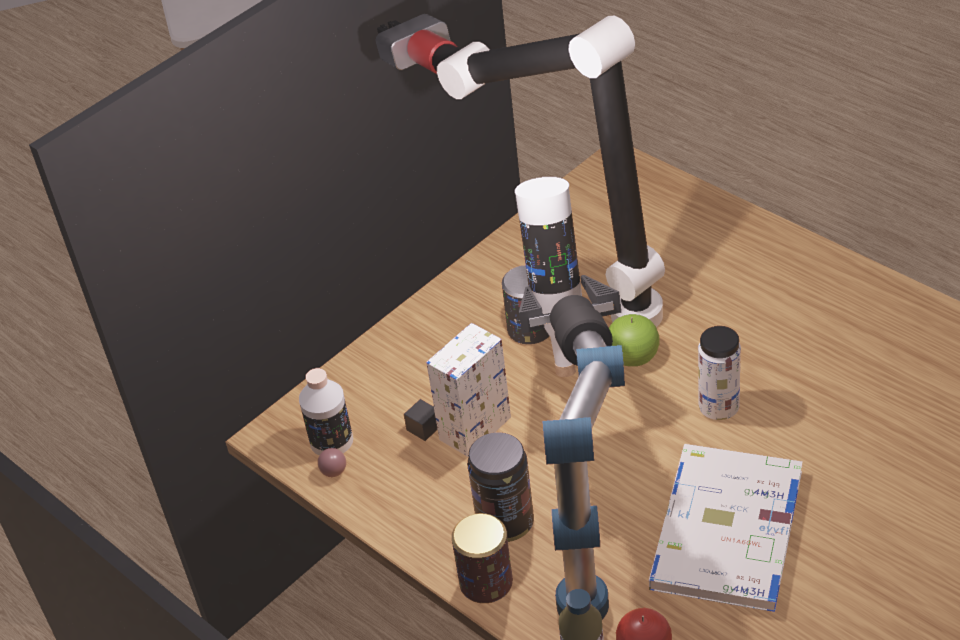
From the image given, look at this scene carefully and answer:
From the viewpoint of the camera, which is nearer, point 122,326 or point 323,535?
point 122,326

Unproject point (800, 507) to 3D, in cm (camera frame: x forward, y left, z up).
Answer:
(226.8, -45.0, -26.3)

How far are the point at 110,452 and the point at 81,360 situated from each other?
31.7 cm

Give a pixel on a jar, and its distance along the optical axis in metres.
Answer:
[501,482], 2.180 metres

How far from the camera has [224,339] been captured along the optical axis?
2765 millimetres

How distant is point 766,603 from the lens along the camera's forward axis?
2142 mm

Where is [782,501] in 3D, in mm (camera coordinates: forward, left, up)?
(2251, -422, -253)

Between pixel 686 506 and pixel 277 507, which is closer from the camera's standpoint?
pixel 686 506

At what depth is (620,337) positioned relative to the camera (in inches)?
96.41

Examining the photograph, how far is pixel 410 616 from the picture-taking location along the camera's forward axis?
10.347 feet

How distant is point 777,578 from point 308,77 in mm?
1114

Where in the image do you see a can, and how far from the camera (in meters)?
(482, 558), 2.128 meters

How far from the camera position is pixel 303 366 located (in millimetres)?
2960

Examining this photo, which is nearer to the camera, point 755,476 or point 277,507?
point 755,476

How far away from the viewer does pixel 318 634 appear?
314.4cm

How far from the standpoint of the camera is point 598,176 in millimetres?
2834

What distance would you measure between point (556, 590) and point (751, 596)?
0.849ft

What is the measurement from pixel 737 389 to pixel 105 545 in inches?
37.35

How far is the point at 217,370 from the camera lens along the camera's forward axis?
9.142 feet
